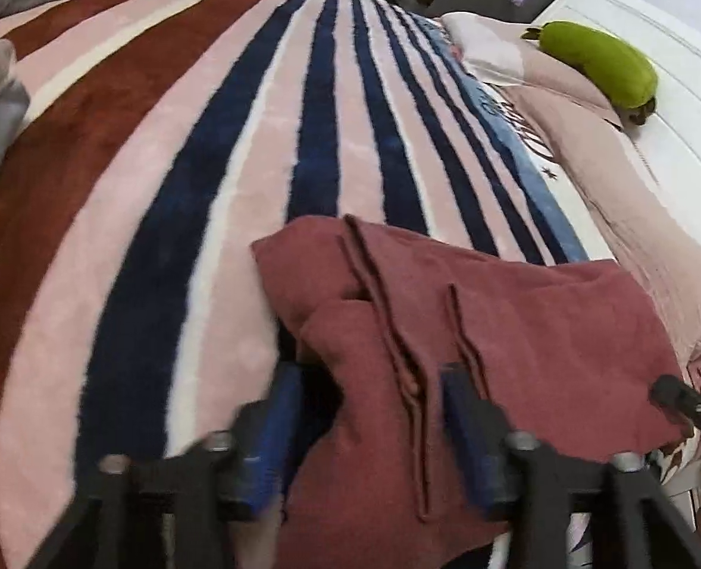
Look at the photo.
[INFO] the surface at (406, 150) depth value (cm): 30.5
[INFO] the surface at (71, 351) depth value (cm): 10.1
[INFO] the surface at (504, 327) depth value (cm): 16.5
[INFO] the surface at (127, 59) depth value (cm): 21.1
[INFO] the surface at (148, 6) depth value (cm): 28.7
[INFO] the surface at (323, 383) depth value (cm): 13.5
